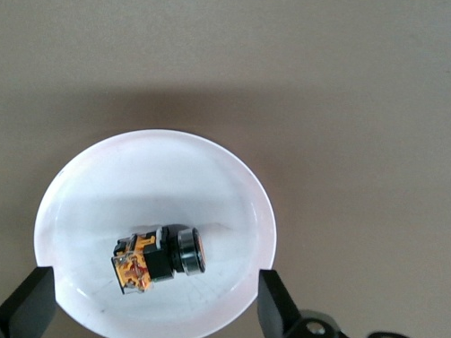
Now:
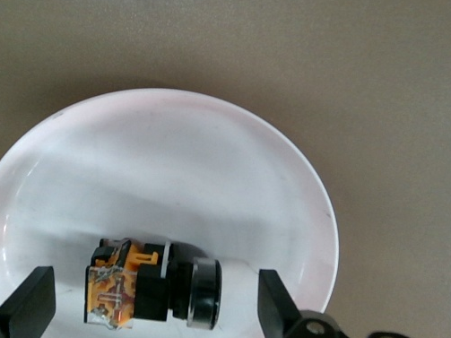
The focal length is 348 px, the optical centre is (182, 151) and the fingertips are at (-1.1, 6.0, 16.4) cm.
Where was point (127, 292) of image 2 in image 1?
[141, 265]
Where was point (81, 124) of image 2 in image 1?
[78, 172]
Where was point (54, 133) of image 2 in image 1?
[63, 184]
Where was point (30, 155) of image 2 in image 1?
[54, 202]
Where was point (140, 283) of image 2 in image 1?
[147, 257]
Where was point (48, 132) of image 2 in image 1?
[60, 185]
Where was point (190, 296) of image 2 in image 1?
[181, 256]
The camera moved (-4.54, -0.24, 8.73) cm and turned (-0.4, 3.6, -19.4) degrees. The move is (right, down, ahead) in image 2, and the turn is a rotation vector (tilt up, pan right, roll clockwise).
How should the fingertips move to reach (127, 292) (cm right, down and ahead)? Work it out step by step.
Same point in image 1: (141, 265)
Lens distortion: small
With the camera's turn undone = (141, 265) rotated by (0.4, -3.6, 19.4) degrees = (83, 240)
Disparity in y = 240 - 292 = -52 px
Pixels from centre = 240 - 151 = 89 px
Depth = (focal length * move down - pixels from centre * move ahead) / disparity = (348 * (-0.24) - 89 * 8.73) / (-52) = (-83.52 - 776.97) / (-52) = -860.49 / (-52) = 16.5 cm
Right of the camera = (x - centre x) * depth / focal length = (127 - 182) * 16.5 / 348 = -2.6 cm
Down from the camera = (y - centre y) * depth / focal length = (292 - 151) * 16.5 / 348 = 6.7 cm
Offset = (right, down, depth) - fingertips = (-2.6, 6.7, 16.5) - (-1.1, 6.0, 16.4) = (-1.5, 0.7, 0.1) cm
Between the fingers? yes
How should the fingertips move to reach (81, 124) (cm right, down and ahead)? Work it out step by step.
Same point in image 1: (78, 172)
Lens distortion: small
With the camera's turn undone = (78, 172) rotated by (0.4, -3.6, 19.4) degrees = (53, 130)
Disparity in x = 53 - 81 = -28 px
Pixels from centre = 53 - 182 = -129 px
Depth = (focal length * move right - pixels from centre * move ahead) / disparity = (348 * (-4.54) - (-129) * 8.73) / (-28) = (-1579.92 - (-1126.17)) / (-28) = -453.75 / (-28) = 16.2 cm
Right of the camera = (x - centre x) * depth / focal length = (81 - 182) * 16.2 / 348 = -4.7 cm
Down from the camera = (y - centre y) * depth / focal length = (124 - 151) * 16.2 / 348 = -1.3 cm
Offset = (right, down, depth) - fingertips = (-4.7, -1.3, 16.2) - (-1.1, 6.0, 16.4) = (-3.6, -7.3, -0.2) cm
Between the fingers? no
